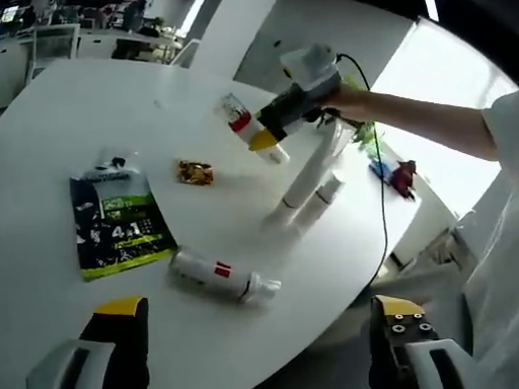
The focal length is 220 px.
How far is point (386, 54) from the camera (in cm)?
181.4
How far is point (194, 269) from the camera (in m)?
0.200
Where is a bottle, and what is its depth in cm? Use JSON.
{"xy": [234, 112], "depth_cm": 31.0}
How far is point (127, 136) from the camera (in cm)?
33.0
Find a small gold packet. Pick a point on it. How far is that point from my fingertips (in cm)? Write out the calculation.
Where the fingertips would meet: pixel (255, 286), depth ≈ 12.4 cm
Small gold packet: pixel (194, 173), depth ≈ 34.2 cm
Forward = object depth - fingertip depth = 34.2 - 12.4 = 21.8 cm
Right of the fingertips ≈ -10.6 cm
Down from the fingertips ≈ -10.0 cm
Total distance = √(forward² + right² + down²) = √(21.8² + (-10.6)² + (-10.0)²) = 26.2 cm
